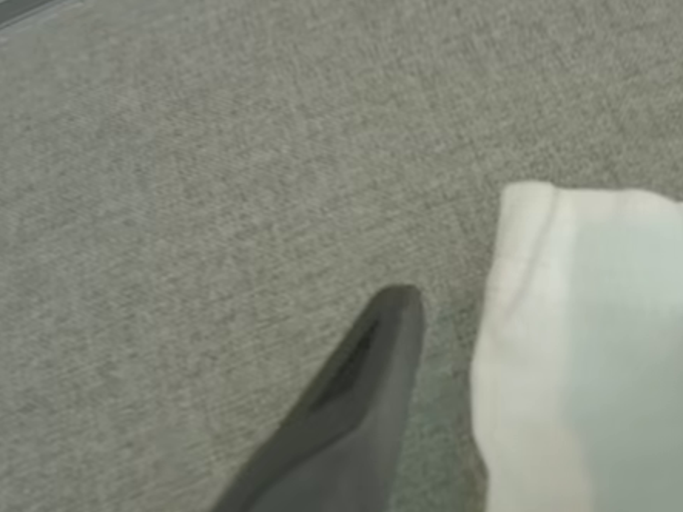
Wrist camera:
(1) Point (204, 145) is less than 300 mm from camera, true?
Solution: Yes
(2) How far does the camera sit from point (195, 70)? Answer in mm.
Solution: Looks like 163 mm.
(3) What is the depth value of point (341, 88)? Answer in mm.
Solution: It's 149 mm away.
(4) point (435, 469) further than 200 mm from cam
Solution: No
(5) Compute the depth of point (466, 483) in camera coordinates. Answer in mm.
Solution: Depth: 120 mm.
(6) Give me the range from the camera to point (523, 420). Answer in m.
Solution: Close to 0.116 m.
